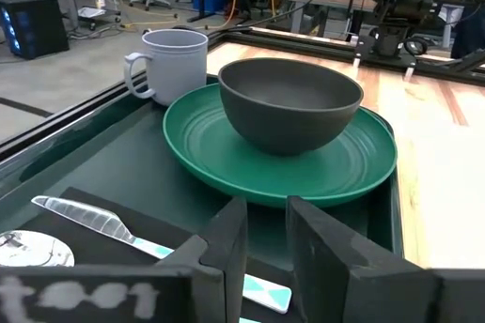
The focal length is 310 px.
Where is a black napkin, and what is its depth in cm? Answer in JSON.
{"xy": [157, 223], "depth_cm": 25.7}
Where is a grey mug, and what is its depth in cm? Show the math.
Location: (172, 65)
Endpoints: (124, 66), (206, 69)
Apparent size = sqrt((206 - 124)^2 + (69 - 66)^2) = 82 px
Actual size: about 10.8 cm
Distance = focal length * actual size / apparent size = 310 * 10.8 / 82 = 40.8 cm
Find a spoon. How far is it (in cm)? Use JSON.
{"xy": [28, 250], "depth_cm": 21.4}
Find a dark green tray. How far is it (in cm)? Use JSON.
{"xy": [80, 163], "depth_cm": 32.2}
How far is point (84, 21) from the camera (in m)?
3.880
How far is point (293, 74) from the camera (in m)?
0.385
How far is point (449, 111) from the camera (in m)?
0.503
